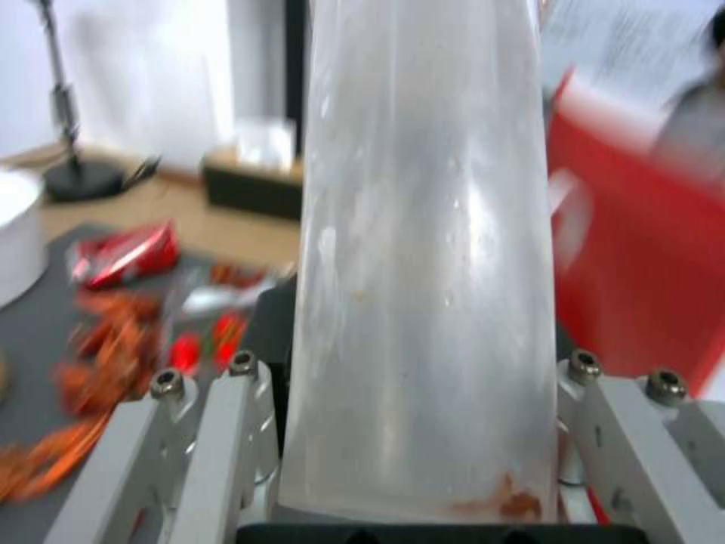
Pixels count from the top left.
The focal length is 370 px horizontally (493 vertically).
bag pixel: <642, 258>
